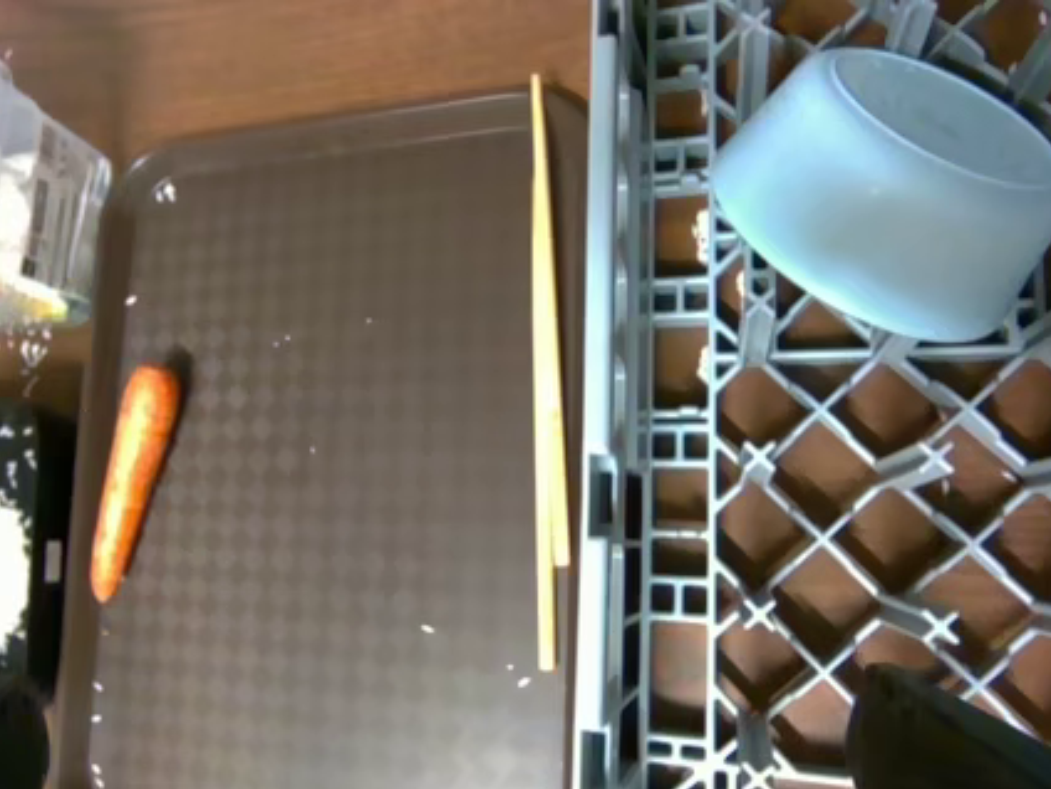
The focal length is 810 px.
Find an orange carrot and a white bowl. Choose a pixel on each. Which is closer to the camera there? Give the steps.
Orange carrot: at (147, 410), depth: about 44.3 cm
White bowl: at (891, 184), depth: about 24.3 cm
Comparison: 24.3 < 44.3
Closer to the camera: white bowl
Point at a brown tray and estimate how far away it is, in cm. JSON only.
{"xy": [313, 735], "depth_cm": 41.1}
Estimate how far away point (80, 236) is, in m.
0.474
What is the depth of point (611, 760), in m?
0.288
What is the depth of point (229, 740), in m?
0.426
